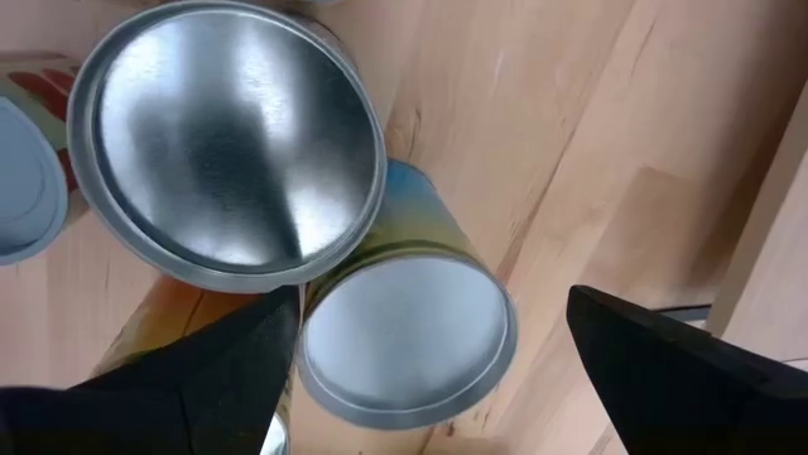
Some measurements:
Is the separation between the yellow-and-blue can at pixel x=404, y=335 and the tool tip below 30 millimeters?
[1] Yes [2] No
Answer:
1
